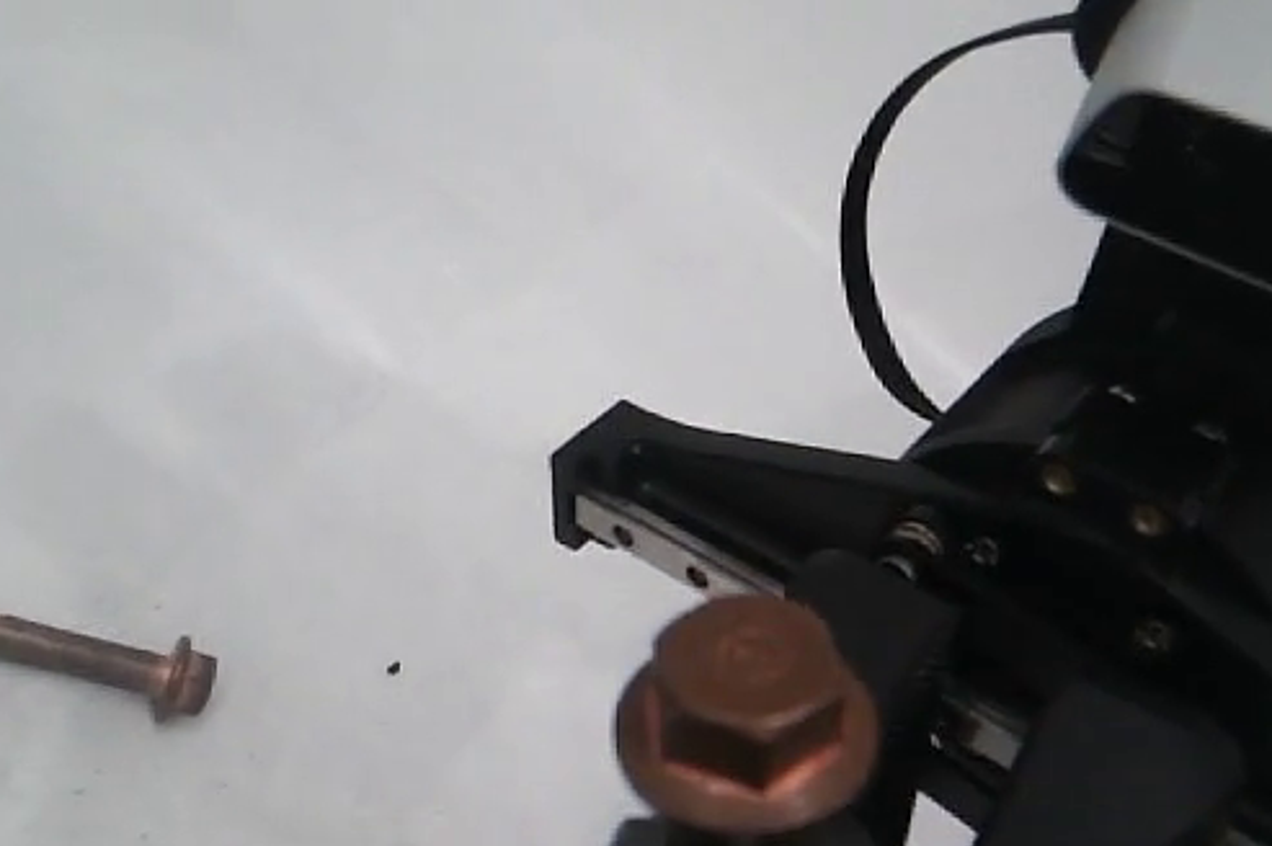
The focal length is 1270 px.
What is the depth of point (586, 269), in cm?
55.2
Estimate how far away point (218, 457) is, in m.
0.355
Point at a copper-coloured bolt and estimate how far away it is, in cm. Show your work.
Pixel: (749, 723)
Edge pixels: (676, 622), (805, 825)
Size in the image = sqrt((805 - 676)^2 + (825 - 622)^2) = 241 px
Physical size: about 1.8 cm
Distance = focal length * physical size / size in the image = 1270 * 1.8 / 241 = 9.5 cm
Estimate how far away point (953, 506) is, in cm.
18.5
